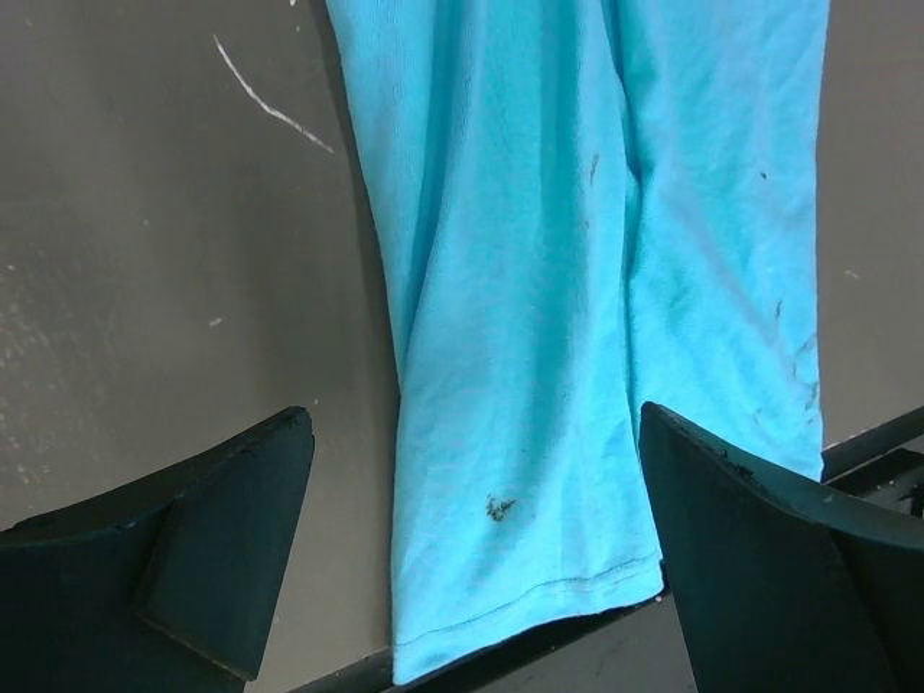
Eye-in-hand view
How far are you from the turquoise cloth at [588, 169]? Measure from the fingertips.

about 9.0 centimeters

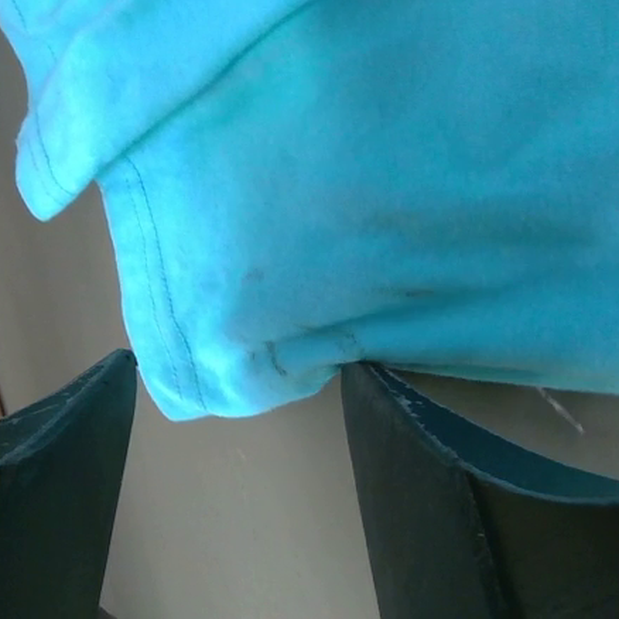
How far are you from the turquoise cloth at [417, 156]? Measure from the fingertips.

about 6.9 centimeters

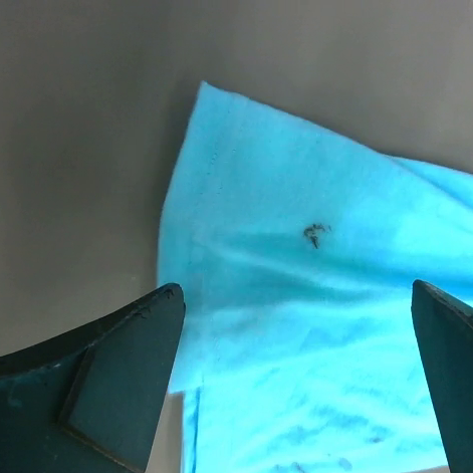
How far are you from the cloth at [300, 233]? Measure from the fingertips.

about 3.4 centimeters

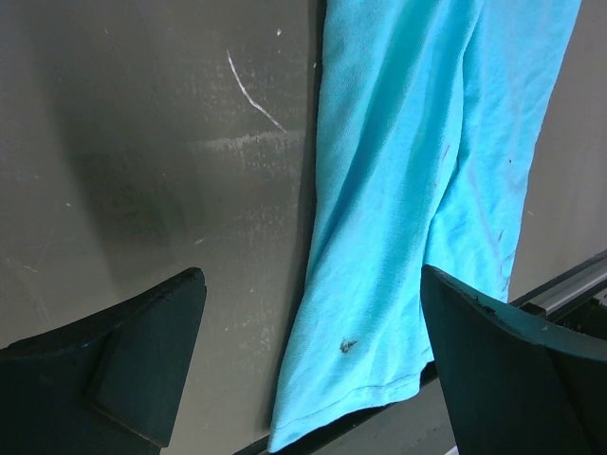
How far are you from the turquoise cloth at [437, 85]? Measure from the fingertips.

about 11.3 centimeters

